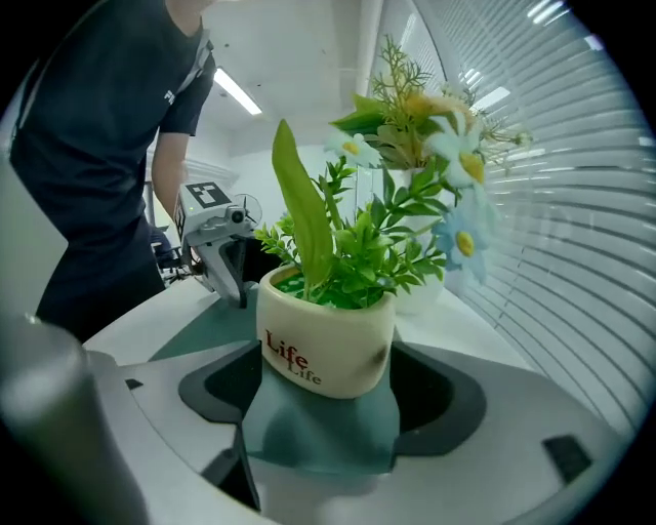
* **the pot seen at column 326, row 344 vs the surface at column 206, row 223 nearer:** The pot seen at column 326, row 344
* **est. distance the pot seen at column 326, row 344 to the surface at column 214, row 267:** 14.2cm
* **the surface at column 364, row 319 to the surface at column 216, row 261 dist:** 16.4cm
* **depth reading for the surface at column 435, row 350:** 7.5cm
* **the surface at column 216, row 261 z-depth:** 15.2cm
